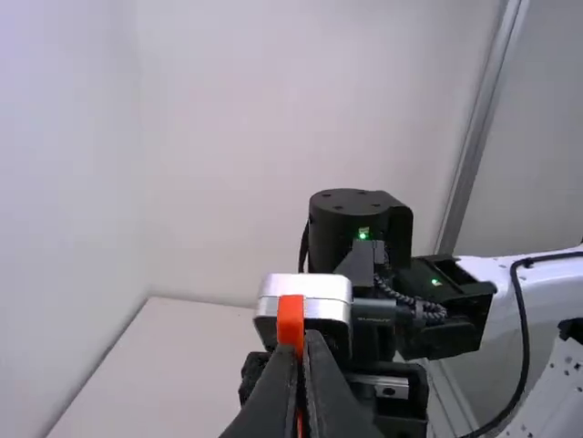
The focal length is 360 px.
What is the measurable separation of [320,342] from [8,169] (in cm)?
59.0

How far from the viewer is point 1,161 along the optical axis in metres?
0.481

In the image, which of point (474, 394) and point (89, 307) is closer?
point (89, 307)

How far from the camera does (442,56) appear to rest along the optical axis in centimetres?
79.0

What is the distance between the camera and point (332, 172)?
2.945ft

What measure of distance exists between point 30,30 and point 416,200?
2.727 ft

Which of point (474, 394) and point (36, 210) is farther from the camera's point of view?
point (474, 394)

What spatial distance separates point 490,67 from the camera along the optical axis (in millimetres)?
765

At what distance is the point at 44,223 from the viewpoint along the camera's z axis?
22.57 inches

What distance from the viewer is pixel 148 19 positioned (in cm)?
78.2

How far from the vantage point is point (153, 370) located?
2.539ft

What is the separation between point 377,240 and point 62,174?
0.597m

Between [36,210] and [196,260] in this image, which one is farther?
[196,260]

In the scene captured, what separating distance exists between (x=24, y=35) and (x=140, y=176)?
0.436 m

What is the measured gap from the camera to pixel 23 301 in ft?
1.793

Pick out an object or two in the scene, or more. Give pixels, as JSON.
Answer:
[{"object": "cable tie", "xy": [290, 319]}]

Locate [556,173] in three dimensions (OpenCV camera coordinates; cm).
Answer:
(62.6, -11.9, 85.9)

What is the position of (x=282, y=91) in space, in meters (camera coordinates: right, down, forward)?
(-0.039, -0.305, 0.830)
